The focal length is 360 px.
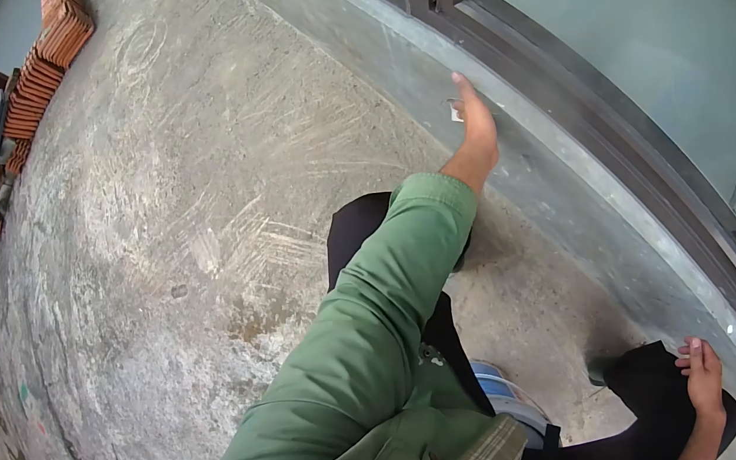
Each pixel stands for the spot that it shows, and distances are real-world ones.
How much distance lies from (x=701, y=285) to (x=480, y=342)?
1.917ft

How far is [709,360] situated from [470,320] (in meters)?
0.610

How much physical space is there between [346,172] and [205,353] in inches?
27.94

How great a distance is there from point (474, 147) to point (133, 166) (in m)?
1.251

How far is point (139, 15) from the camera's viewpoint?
124.3 cm

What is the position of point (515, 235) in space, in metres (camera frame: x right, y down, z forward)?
(0.383, 0.016, 0.889)

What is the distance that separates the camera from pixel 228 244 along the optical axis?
103.6cm

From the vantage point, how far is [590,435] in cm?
79.9

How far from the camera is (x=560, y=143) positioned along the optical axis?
45.1cm

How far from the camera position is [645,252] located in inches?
17.54

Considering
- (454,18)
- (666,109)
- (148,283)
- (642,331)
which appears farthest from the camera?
(148,283)

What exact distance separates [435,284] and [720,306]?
0.502m

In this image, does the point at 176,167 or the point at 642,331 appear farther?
the point at 176,167

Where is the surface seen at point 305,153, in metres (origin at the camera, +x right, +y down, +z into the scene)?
(-0.185, -0.217, 1.025)

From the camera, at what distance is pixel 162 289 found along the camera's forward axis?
106.6cm

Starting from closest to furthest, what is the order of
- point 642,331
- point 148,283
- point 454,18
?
point 454,18 < point 642,331 < point 148,283

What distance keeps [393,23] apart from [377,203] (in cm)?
31.4

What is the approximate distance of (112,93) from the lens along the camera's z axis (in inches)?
48.31

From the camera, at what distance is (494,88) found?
478 mm

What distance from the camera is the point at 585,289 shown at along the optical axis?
0.844 m

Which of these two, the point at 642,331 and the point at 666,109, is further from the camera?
the point at 642,331

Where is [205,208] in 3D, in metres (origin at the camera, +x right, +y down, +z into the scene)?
(-0.518, -0.063, 1.065)
